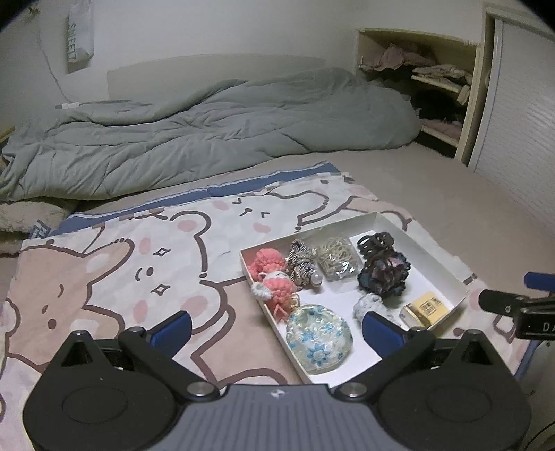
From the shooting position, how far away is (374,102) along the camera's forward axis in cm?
101.9

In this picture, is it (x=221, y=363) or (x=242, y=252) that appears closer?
(x=221, y=363)

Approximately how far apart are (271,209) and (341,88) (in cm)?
93.6

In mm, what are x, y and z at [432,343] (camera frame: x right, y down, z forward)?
(57, 34, 79)

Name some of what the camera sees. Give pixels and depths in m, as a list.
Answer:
- bear-print cloth (114, 264): 0.458 m
- box (421, 252): 0.445 m

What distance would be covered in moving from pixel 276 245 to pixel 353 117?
85.7 cm

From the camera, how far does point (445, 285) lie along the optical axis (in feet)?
1.32

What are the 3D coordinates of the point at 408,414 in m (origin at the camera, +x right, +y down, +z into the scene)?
(0.031, 0.038, 0.046)

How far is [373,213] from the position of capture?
1.752 feet

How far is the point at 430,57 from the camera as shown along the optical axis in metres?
1.01

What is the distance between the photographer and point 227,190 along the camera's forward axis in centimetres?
68.9

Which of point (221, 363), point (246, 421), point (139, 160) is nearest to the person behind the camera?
point (246, 421)

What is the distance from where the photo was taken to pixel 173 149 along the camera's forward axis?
2.388 ft

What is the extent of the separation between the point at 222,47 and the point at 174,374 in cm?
139.1

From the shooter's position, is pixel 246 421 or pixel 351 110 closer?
pixel 246 421

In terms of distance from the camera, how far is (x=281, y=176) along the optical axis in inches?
29.60

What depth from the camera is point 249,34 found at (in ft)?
3.12

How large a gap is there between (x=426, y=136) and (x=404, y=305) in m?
1.12
